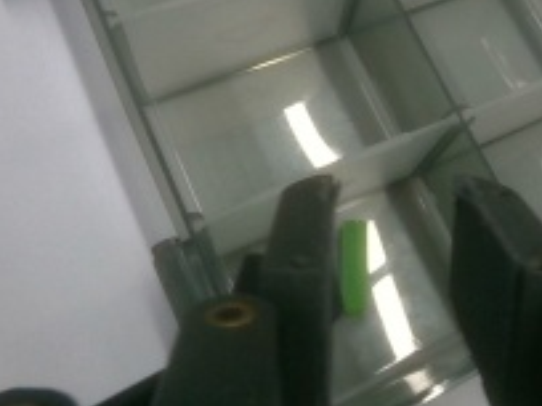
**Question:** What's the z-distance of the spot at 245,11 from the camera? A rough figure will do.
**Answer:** 6 inches

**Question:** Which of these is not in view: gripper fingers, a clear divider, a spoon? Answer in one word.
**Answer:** Spoon

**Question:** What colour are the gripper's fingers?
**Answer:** Dark grey or black

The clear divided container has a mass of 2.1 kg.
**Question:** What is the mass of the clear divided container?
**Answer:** The clear divided container has a mass of 2.1 kg.

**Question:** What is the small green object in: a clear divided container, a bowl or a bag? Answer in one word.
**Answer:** Container

